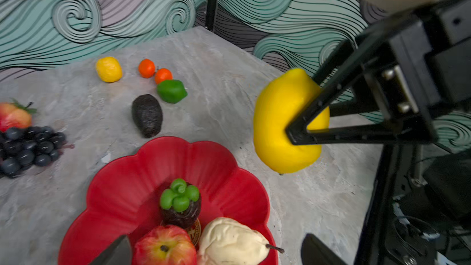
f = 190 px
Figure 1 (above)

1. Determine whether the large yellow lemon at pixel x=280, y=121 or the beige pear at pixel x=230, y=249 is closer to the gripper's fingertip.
the large yellow lemon
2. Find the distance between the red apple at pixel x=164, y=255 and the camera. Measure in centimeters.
20.0 cm
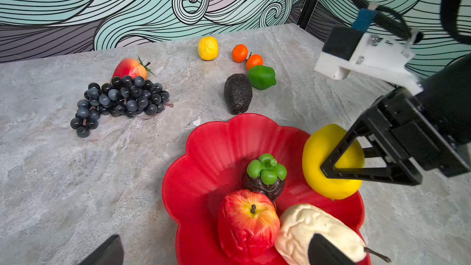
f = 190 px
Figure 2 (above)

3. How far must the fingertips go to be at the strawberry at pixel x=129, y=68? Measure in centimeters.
36.8 cm
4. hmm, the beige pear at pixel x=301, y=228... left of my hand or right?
right
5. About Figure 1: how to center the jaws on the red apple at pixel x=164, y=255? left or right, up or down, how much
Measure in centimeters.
left by 5.1 cm; down by 10.9 cm
